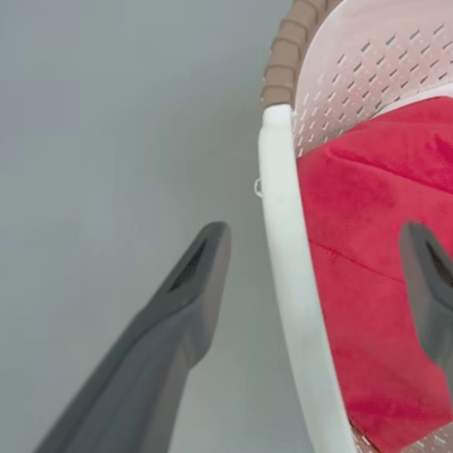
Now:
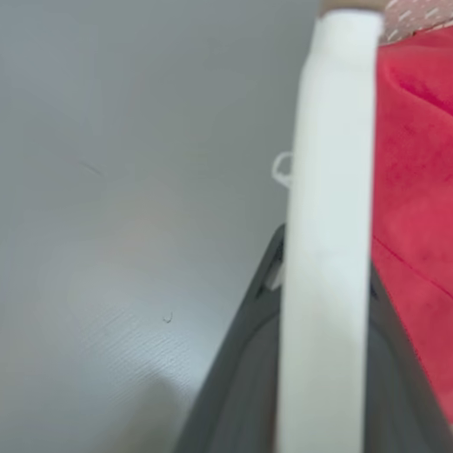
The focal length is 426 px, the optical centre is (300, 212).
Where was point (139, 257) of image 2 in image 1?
hidden
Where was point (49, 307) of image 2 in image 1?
hidden
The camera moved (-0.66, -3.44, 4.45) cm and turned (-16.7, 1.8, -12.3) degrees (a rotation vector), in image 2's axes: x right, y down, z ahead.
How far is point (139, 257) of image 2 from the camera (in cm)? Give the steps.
Match in image 1: hidden, so can't triangulate
Depth by eye ~ 24.7 cm
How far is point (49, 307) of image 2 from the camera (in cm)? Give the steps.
Match in image 1: hidden, so can't triangulate
Depth by eye ~ 24.7 cm
